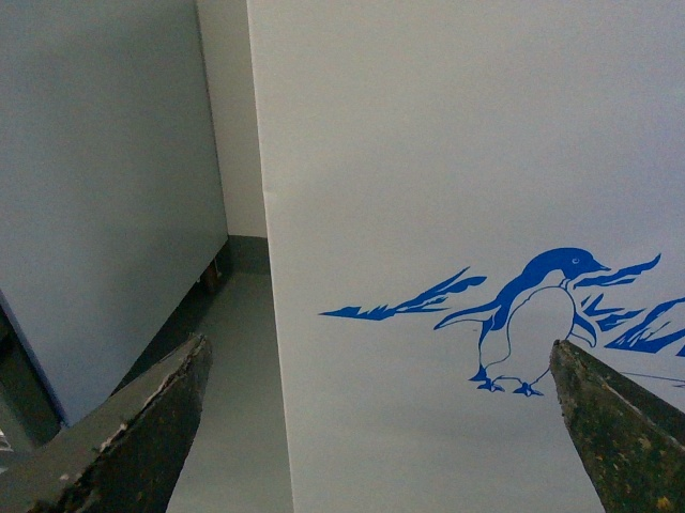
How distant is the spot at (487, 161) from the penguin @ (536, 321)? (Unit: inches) roughly 5 in
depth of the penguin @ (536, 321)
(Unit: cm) roughly 29 cm
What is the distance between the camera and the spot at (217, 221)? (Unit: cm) roughly 95 cm
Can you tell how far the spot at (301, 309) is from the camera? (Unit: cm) roughly 33 cm
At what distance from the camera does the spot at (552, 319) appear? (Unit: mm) roughly 291 mm
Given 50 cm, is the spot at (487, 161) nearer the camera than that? yes
